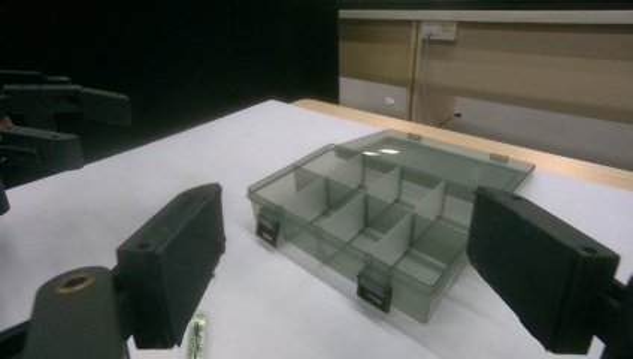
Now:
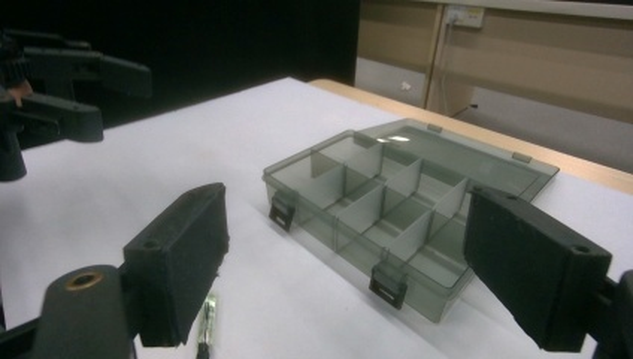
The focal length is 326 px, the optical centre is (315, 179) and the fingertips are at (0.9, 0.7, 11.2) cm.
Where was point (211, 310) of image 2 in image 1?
[201, 330]
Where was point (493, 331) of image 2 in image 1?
[481, 326]
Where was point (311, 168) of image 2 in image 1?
[295, 183]
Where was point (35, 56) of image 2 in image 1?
[14, 92]
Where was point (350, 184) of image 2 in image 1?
[334, 196]
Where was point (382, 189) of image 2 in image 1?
[364, 197]
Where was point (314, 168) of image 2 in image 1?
[297, 183]
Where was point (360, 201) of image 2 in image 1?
[342, 210]
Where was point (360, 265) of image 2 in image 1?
[347, 273]
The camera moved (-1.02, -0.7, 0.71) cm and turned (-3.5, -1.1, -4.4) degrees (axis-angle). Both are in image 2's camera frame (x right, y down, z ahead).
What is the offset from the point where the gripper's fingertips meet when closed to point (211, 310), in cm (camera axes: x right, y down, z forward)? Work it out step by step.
Match in image 1: (201, 330)
Lens distortion: small
Corrected for the turn = (201, 330) rotated by (3.5, 1.1, 4.4) degrees = (201, 297)
Shift in y = 297 - 310 = -13 px
Pixels from centre = 297 - 179 = 118 px
Depth = (focal length * move down - pixels from centre * move ahead) / shift = (326 * (-0.7) - 118 * 0.71) / (-13) = (-228.2 - 83.78) / (-13) = -311.98 / (-13) = 24.0 cm
Right of the camera = (x - centre x) * depth / focal length = (211 - 315) * 24.0 / 326 = -7.7 cm
Down from the camera = (y - centre y) * depth / focal length = (310 - 179) * 24.0 / 326 = 9.6 cm
Offset = (right, down, depth) - fingertips = (-7.7, 9.6, 24.0) - (0.9, 0.7, 11.2) = (-8.6, 8.9, 12.8) cm
Between the fingers? no
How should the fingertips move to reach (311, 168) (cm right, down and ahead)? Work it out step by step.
Match in image 1: (295, 183)
Lens distortion: small
Corrected for the turn = (295, 183) rotated by (3.5, 1.1, 4.4) degrees = (302, 162)
Shift in x = 302 - 311 = -9 px, too small to triangulate
Depth by eye: about 35.6 cm
Right of the camera = (x - centre x) * depth / focal length = (311 - 315) * 35.6 / 326 = -0.4 cm
Down from the camera = (y - centre y) * depth / focal length = (168 - 179) * 35.6 / 326 = -1.2 cm
Offset = (right, down, depth) - fingertips = (-0.4, -1.2, 35.6) - (0.9, 0.7, 11.2) = (-1.3, -1.9, 24.4) cm
Between the fingers? no
